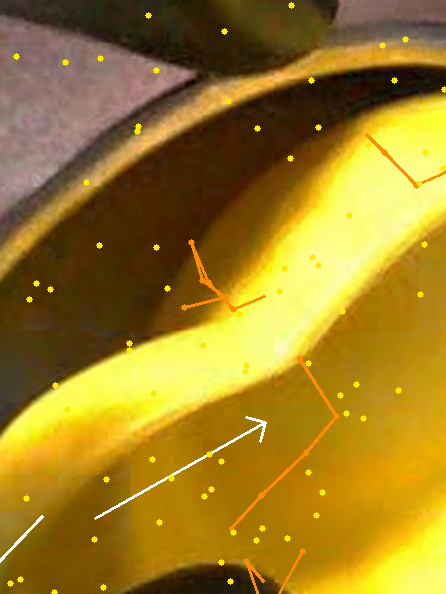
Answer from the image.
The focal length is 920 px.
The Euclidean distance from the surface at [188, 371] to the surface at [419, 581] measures 10.3 cm.
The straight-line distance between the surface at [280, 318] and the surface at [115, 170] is 2.5 cm.
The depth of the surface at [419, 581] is 18.0 cm.
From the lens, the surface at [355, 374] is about 17.2 cm away.
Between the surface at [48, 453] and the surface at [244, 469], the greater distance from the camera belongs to the surface at [244, 469].
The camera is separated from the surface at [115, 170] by 10.4 cm.
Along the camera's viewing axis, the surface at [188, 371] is 10.0 cm out.
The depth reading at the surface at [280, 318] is 10.0 cm.
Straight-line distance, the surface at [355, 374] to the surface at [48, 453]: 8.1 cm.
